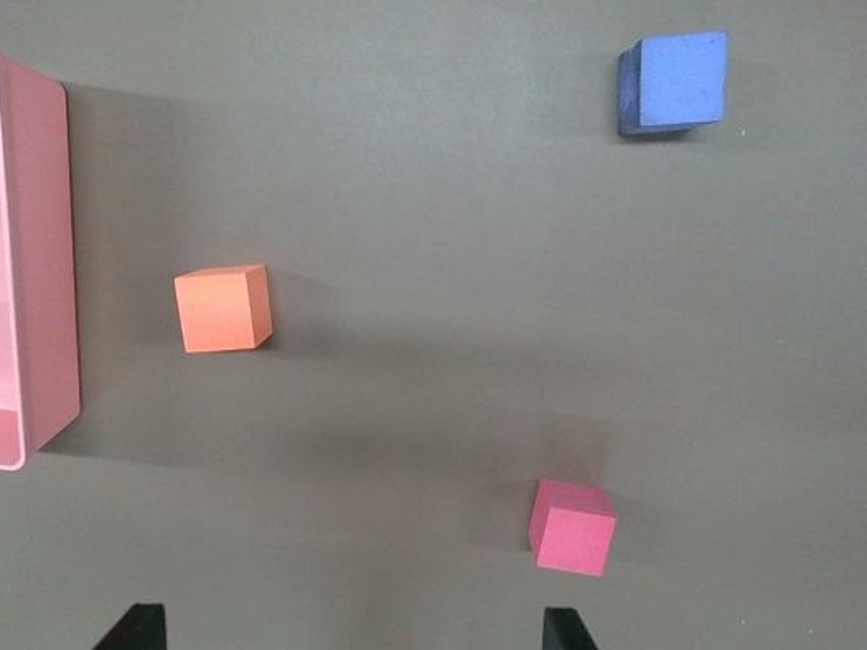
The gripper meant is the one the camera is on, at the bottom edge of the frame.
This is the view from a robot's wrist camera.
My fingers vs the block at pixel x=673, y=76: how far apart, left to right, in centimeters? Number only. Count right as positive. 20.5
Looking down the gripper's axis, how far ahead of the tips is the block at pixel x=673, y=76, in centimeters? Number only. 30.7
